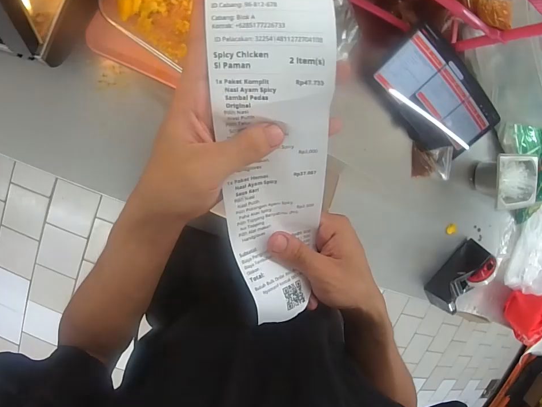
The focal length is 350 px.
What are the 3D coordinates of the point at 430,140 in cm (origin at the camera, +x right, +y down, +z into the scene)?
(30.9, -11.1, 61.3)

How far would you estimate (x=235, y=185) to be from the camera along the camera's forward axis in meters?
0.26

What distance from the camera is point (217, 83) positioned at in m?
0.21

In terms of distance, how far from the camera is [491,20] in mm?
403

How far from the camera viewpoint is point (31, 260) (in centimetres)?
127.7

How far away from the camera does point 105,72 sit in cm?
46.8

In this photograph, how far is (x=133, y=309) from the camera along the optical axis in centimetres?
28.5

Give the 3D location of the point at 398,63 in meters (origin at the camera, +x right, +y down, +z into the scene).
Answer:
(0.226, -0.227, 0.536)

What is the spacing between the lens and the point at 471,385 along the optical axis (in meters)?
2.48

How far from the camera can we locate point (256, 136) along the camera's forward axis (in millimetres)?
216

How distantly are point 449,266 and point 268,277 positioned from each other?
0.61 meters

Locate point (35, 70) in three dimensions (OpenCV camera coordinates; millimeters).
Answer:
(-364, -212, 437)

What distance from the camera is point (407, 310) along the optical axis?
1946 millimetres
